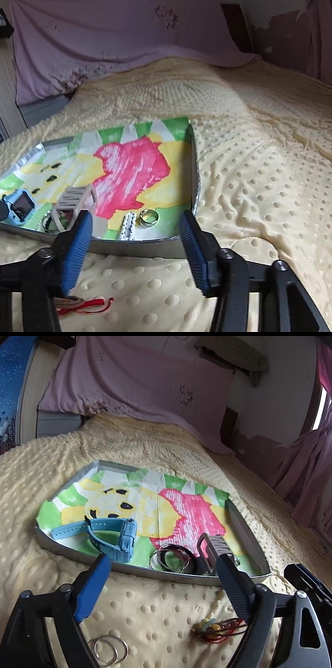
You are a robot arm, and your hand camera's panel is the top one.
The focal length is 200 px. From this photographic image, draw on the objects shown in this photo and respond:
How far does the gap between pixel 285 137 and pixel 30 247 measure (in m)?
0.538

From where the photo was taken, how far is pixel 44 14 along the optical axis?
42.70 inches

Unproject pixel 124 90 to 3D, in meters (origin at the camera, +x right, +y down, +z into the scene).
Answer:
(-0.194, -0.371, 0.916)

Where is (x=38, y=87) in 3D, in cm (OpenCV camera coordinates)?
(-87.3, -56.2, 111.0)

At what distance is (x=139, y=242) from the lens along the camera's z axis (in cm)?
15.1

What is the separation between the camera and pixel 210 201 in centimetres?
22.7

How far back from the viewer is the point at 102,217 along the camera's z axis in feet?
0.738

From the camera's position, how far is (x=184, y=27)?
49.64 inches

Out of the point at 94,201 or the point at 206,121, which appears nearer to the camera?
the point at 94,201

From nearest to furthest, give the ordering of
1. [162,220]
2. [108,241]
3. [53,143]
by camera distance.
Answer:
[108,241], [162,220], [53,143]

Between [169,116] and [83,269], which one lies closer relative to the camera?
[83,269]

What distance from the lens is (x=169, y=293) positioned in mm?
136

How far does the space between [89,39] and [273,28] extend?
1.353 meters

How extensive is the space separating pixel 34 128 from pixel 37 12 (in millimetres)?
1425

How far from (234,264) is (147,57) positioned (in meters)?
1.252

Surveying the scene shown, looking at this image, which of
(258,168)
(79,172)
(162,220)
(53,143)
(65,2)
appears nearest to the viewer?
(162,220)

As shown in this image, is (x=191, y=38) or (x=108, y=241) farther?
(x=191, y=38)

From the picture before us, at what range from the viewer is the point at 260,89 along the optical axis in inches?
29.99

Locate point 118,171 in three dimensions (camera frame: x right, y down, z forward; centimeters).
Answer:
(-7.6, 0.9, 31.3)

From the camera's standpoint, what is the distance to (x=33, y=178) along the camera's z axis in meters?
0.328

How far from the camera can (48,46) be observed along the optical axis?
3.771ft

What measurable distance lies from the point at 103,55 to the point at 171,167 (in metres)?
1.242

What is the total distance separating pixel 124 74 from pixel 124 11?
667mm
